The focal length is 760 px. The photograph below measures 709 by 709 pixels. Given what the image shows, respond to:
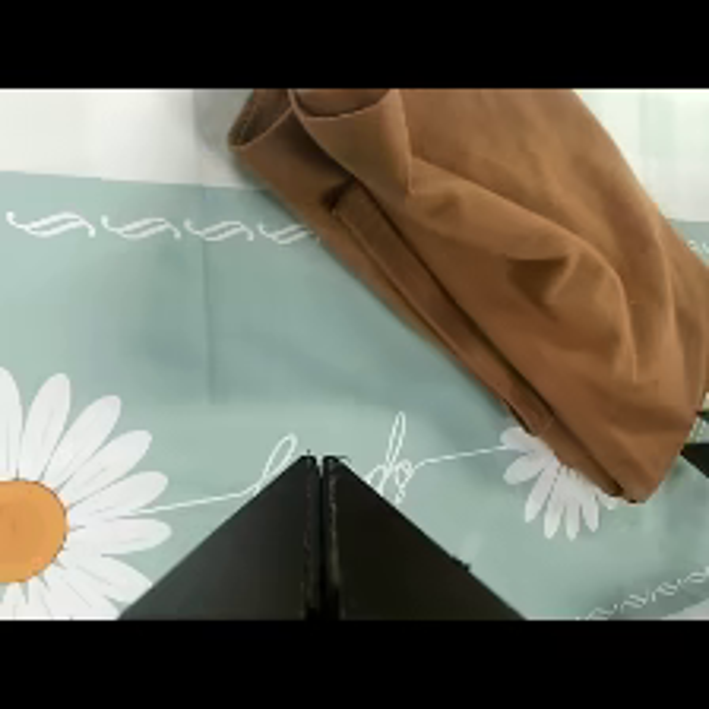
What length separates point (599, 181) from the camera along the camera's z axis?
15.98 inches

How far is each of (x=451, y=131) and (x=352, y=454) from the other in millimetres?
162

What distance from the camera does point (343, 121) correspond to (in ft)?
0.993

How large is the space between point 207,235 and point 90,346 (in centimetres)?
6.8

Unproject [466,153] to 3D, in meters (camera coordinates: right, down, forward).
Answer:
(0.066, -0.103, 0.368)

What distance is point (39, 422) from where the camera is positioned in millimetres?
282

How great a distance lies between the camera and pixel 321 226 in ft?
1.145

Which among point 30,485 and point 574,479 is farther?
point 574,479

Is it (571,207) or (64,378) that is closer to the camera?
(64,378)

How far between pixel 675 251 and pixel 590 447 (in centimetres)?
12.8

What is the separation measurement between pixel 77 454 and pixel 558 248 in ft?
0.744

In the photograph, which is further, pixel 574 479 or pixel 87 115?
pixel 574 479

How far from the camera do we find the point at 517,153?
38.1 centimetres

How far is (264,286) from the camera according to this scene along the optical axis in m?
0.336

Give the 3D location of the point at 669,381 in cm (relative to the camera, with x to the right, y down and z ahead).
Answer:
(18.7, 0.8, 41.9)

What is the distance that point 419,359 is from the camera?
0.384 meters

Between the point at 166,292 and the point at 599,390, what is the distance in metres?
0.229

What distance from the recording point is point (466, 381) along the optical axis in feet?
1.320

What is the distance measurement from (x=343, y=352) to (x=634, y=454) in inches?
7.37

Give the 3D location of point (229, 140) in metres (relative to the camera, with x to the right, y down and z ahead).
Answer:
(-0.043, -0.097, 0.325)

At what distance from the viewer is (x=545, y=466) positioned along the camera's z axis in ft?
1.432
